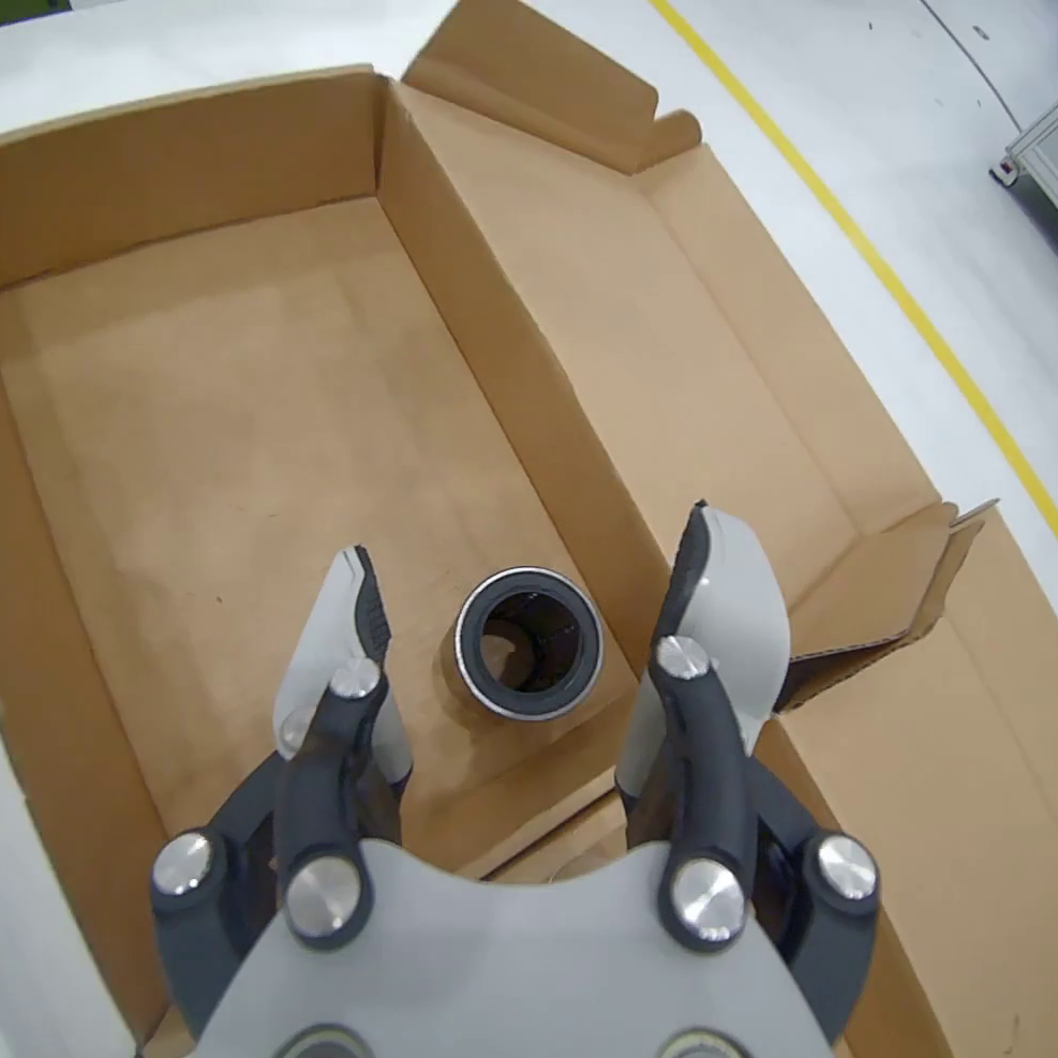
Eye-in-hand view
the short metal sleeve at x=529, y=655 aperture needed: 5 cm
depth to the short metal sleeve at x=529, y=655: 23 cm
